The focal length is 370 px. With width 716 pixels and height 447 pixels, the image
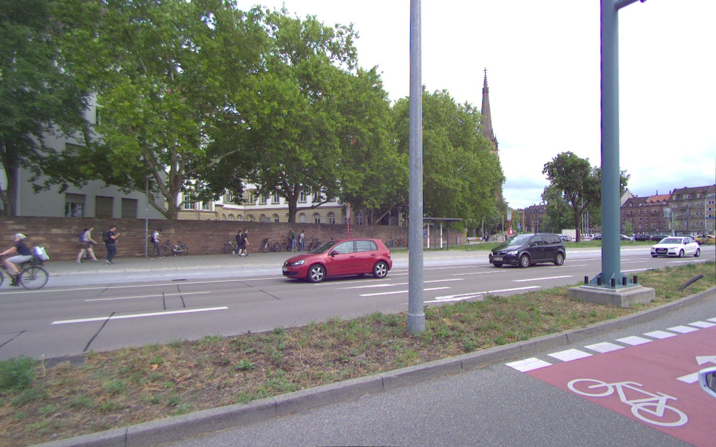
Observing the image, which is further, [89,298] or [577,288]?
[89,298]

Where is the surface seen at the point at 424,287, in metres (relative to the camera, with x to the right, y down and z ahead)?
(1.76, 1.61, 10.12)

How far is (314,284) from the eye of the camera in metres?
11.1

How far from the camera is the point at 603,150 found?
7.64 m

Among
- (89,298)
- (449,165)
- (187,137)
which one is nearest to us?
(89,298)

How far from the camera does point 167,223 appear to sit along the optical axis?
22.6 metres

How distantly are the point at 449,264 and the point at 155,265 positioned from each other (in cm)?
1404

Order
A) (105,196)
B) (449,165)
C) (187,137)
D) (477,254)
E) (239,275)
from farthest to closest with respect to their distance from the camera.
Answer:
1. (449,165)
2. (105,196)
3. (477,254)
4. (187,137)
5. (239,275)

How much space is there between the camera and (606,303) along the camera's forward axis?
6966mm

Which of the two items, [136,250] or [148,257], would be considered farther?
[136,250]

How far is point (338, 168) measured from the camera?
27.9m

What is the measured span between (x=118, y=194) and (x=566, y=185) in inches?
1905

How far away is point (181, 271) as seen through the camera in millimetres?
15727

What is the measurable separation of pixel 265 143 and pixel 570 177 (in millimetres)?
38575

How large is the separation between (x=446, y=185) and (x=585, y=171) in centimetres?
2001

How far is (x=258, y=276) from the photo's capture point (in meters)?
13.8

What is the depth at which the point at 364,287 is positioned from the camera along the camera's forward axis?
10.4m

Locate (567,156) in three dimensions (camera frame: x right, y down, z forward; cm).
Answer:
(2433, -791, 4318)

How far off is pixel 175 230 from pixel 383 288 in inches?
708

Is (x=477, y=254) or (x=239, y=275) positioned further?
(x=477, y=254)

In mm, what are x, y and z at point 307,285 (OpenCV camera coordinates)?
(-1605, 1723, 11016)

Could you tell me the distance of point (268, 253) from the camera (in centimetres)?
2338

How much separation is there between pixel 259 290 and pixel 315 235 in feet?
68.8
